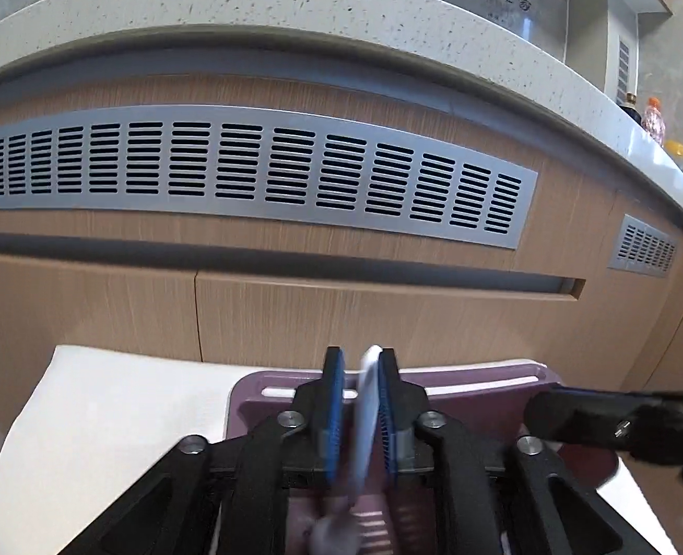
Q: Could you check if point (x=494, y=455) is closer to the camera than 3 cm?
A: no
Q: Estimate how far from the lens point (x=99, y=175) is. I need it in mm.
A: Estimated at 182 mm.
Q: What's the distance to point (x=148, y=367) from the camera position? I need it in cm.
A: I'd say 24.2 cm.
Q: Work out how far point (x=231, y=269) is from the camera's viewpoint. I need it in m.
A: I'd estimate 0.247 m.
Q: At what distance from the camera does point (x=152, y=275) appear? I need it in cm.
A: Somewhere near 22.8 cm.
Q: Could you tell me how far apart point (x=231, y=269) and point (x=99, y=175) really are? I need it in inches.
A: Straight line: 5.3 in.
